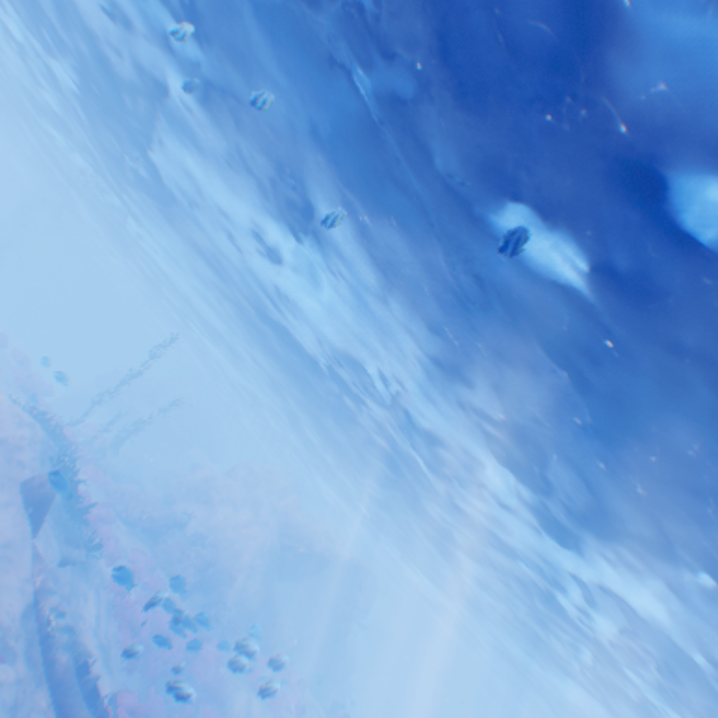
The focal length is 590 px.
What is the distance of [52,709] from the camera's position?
14.5 metres

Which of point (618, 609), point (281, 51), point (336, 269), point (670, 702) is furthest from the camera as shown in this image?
point (670, 702)

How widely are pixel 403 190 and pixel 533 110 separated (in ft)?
13.4

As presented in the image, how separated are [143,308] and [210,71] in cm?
5883

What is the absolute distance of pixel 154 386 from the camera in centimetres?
5306

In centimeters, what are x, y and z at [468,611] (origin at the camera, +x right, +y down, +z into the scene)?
(780, 1784, 4368)

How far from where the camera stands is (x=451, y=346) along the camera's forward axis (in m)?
15.3

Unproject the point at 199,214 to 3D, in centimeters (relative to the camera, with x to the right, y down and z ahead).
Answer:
(-662, -606, 2425)

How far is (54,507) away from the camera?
63.6 feet

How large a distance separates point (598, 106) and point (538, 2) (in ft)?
4.80

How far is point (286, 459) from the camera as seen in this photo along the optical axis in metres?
65.2

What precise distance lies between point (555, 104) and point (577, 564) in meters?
16.3

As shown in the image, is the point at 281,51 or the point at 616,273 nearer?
the point at 616,273

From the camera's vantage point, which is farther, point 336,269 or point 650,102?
point 336,269

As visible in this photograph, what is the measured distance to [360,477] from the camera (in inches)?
1528

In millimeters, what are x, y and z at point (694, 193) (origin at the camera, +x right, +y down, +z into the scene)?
(4162, -2066, 7244)

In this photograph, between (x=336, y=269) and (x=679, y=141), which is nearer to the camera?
(x=679, y=141)

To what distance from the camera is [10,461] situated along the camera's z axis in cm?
1845

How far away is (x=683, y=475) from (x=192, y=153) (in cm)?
1714

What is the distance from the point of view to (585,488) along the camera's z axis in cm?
1544

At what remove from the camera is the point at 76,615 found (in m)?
17.9

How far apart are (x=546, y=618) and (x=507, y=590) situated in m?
2.40

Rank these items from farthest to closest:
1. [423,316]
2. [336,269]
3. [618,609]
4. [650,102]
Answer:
1. [618,609]
2. [336,269]
3. [423,316]
4. [650,102]
